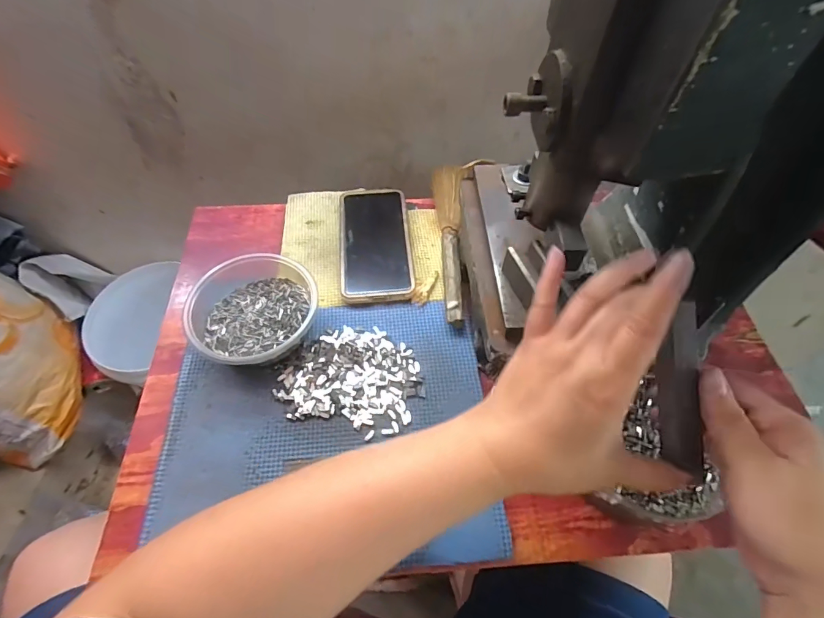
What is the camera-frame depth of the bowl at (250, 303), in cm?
39.1
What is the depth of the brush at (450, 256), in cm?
47.1
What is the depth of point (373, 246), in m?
0.46
